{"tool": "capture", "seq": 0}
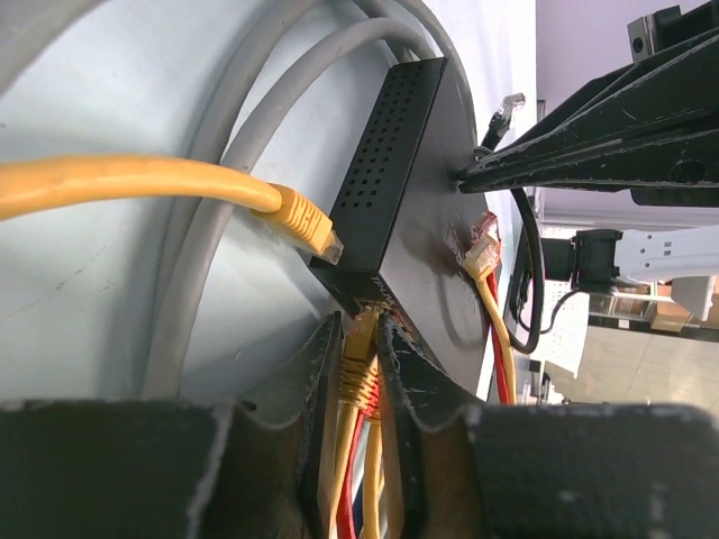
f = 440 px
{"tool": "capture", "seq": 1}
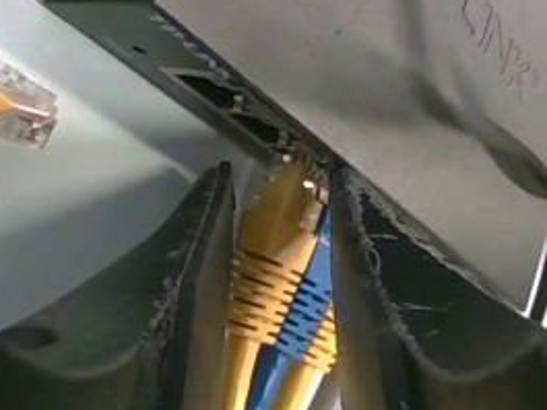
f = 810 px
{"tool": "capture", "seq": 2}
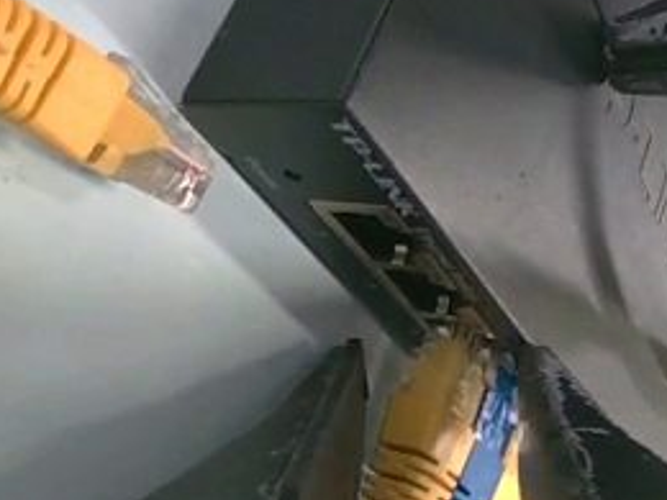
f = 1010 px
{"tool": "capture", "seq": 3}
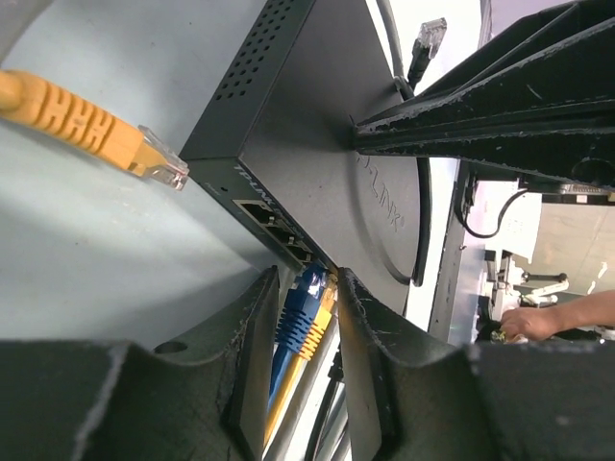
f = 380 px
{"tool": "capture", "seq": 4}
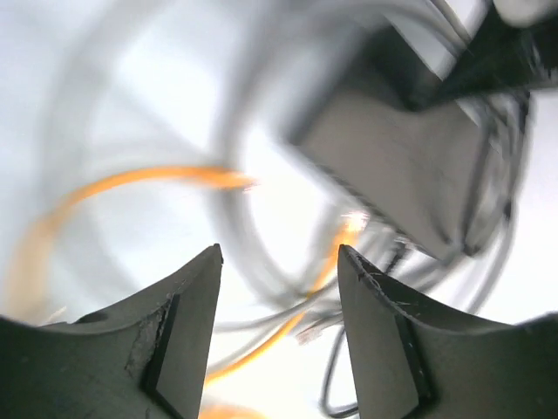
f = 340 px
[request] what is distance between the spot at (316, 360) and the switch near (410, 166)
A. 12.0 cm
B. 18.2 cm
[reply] B
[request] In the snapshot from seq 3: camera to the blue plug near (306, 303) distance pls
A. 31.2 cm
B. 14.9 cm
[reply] B
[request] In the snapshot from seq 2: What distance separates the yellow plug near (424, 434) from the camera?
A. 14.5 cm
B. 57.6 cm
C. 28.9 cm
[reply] A
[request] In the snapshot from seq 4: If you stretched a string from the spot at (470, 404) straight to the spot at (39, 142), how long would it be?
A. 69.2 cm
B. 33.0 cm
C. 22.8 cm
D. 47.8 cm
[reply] C
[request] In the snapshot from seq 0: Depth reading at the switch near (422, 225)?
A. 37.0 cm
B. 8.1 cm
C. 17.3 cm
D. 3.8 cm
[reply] C
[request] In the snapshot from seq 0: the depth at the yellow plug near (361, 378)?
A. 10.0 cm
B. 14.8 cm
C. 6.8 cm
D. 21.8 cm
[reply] B
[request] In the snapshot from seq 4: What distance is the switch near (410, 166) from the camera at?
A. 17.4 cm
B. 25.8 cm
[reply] B
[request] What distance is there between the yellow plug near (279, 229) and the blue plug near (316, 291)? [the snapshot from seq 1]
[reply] 1.6 cm
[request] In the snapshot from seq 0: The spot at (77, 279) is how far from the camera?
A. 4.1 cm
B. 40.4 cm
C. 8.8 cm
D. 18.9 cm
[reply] C
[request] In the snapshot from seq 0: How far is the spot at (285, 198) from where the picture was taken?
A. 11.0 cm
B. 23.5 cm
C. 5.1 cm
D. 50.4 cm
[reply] A
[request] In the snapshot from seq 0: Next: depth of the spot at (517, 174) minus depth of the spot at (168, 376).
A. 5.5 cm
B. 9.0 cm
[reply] B
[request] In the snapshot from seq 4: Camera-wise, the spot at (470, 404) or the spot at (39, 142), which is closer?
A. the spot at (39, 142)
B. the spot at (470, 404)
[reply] B
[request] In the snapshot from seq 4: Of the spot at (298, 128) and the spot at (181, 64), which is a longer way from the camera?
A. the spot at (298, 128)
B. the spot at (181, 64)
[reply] A
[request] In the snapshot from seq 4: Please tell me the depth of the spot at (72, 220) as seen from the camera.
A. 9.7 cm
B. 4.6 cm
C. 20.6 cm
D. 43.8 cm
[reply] C
